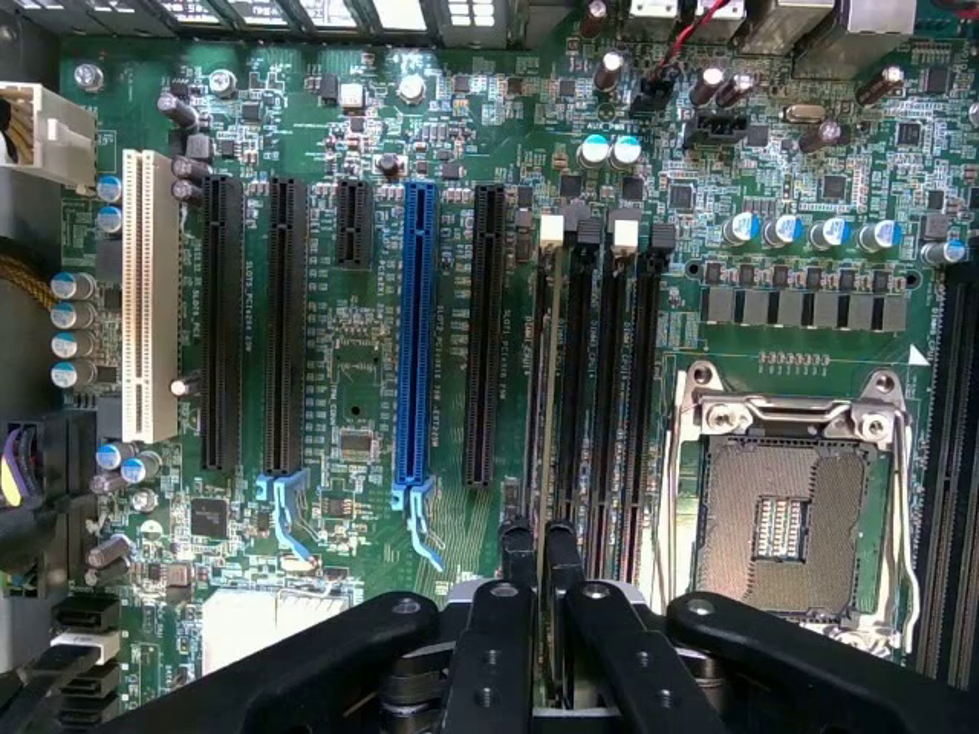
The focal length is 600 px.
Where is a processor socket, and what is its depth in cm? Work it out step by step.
Position in the image: (788, 513)
Edges: (658, 501), (908, 512)
Apparent size = √((908 - 658)² + (512 - 501)²) = 250 px
Actual size ≈ 7.6 cm
Depth = focal length × actual size / apparent size = 600 × 7.6 / 250 = 18.2 cm
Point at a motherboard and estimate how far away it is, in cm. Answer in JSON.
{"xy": [369, 384], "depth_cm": 19.0}
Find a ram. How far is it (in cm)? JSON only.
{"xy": [546, 384], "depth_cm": 18.2}
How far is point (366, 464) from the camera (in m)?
0.192
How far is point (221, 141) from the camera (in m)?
0.185
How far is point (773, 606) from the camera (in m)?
0.188
